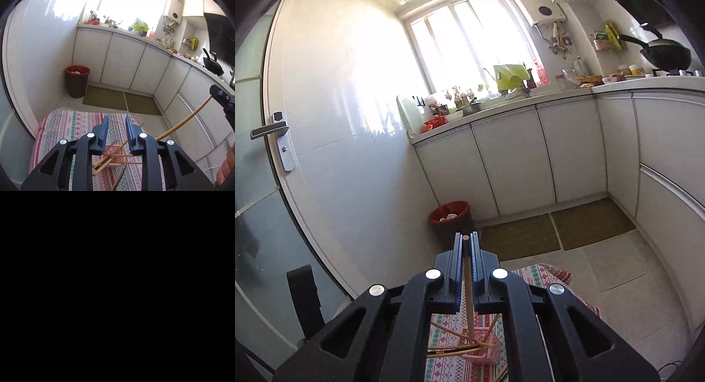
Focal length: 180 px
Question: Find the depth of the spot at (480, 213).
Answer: About 126.4 cm.

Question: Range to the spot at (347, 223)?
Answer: 56.8 cm or so.

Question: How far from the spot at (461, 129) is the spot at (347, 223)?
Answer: roughly 80.2 cm

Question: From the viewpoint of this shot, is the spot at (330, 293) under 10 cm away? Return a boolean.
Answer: false

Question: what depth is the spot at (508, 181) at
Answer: 111.8 cm.

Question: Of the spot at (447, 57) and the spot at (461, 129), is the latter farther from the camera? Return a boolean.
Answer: false

